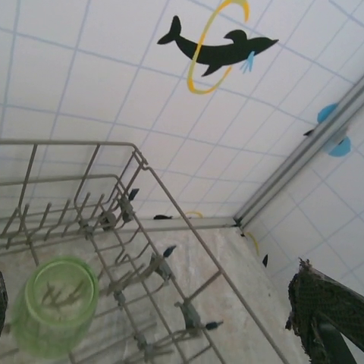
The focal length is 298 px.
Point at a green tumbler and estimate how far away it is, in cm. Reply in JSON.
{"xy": [56, 304], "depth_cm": 25.6}
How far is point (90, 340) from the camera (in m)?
0.38
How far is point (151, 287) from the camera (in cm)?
48.1
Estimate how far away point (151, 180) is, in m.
0.54
